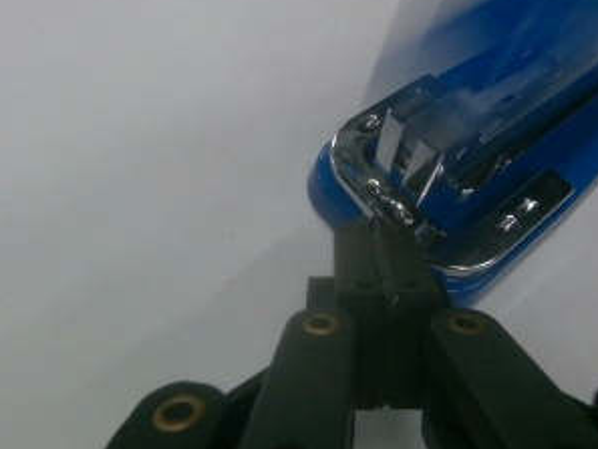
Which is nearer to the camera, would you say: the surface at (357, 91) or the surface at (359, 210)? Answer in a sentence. In this photo, of the surface at (357, 91) and the surface at (359, 210), the one closer to the camera is the surface at (359, 210).
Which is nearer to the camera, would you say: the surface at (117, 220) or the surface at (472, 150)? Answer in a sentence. In this photo, of the surface at (117, 220) and the surface at (472, 150), the one closer to the camera is the surface at (472, 150).
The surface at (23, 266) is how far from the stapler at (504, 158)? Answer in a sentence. The actual distance between the stapler at (504, 158) and the surface at (23, 266) is close to 121 mm.
